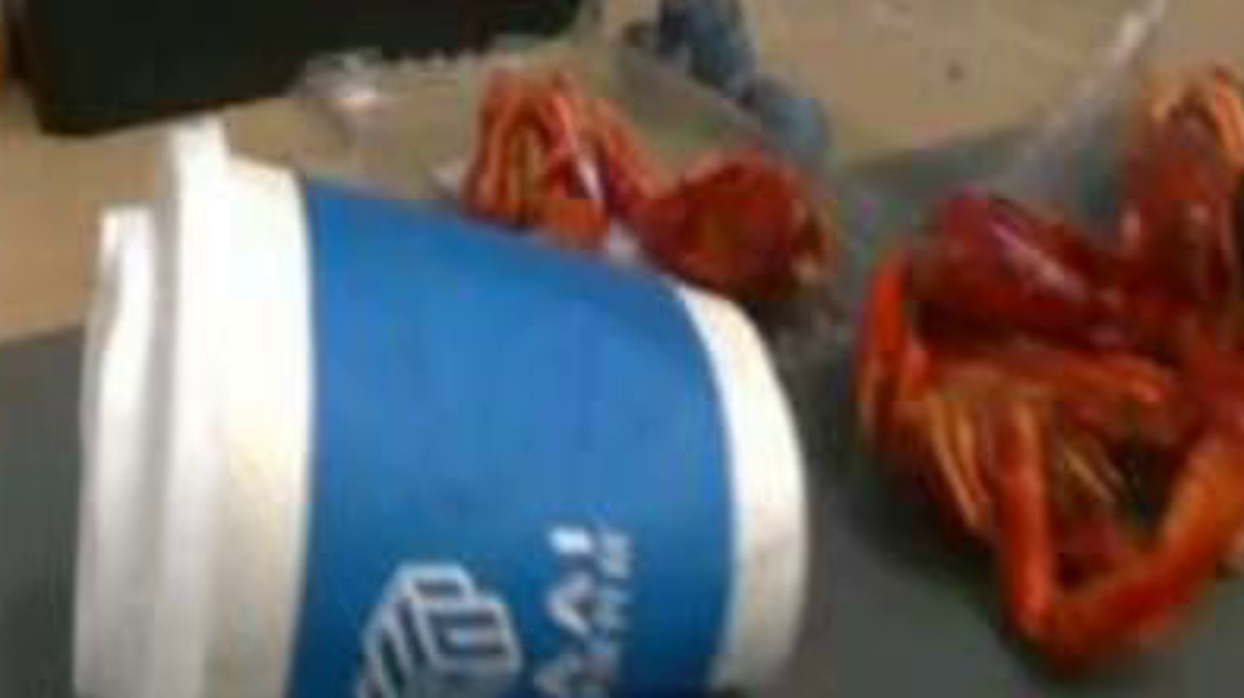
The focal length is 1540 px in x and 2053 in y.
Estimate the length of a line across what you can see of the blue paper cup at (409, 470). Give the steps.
Real size ≈ 12.8 cm
Edges: (86, 470), (803, 470)
Size in pixels = 803 − 86 = 717 px
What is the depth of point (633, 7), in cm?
60.2
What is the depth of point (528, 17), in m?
0.615
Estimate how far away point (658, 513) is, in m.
0.267
